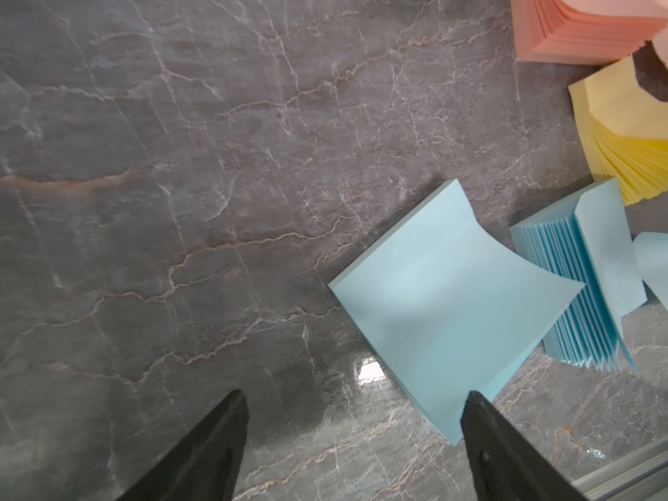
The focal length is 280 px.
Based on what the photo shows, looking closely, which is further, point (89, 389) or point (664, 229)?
point (664, 229)

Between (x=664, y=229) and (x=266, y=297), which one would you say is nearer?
(x=266, y=297)

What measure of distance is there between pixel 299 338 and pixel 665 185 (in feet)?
0.68

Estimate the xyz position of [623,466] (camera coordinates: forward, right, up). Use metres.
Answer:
(0.177, 0.196, -0.136)

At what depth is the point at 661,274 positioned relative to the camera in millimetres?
180

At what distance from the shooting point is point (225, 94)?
0.11 metres

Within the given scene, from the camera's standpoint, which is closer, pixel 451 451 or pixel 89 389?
pixel 89 389

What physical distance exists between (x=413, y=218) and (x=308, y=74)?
0.07 metres

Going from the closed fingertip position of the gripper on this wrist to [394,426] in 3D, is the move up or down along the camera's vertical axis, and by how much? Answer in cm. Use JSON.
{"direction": "down", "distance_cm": 2.8}

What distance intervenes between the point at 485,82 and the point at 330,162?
0.317 ft

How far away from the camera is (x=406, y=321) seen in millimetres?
123

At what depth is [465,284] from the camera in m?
0.13

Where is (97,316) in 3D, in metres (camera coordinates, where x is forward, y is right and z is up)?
(0.101, -0.081, -0.021)

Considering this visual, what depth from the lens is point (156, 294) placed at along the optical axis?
106mm

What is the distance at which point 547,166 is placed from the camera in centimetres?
15.5

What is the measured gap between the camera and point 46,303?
9.8cm

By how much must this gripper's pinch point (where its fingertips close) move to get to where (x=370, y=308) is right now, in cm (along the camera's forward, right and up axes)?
(2.8, 1.0, 2.6)

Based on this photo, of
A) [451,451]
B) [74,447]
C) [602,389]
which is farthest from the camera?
[602,389]

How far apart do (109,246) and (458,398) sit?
0.454 ft

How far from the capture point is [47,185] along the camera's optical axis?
97 millimetres

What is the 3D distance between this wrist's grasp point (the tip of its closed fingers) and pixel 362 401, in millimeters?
35

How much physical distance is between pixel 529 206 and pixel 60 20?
214mm

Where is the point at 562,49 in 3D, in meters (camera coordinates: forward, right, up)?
(0.143, 0.124, 0.102)

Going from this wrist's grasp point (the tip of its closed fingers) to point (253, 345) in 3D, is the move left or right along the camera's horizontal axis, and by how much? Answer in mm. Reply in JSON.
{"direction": "left", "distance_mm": 38}

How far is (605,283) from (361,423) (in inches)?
5.29

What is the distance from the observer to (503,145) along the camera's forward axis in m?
0.15

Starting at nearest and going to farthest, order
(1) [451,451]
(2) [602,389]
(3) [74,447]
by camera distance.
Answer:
(3) [74,447], (1) [451,451], (2) [602,389]
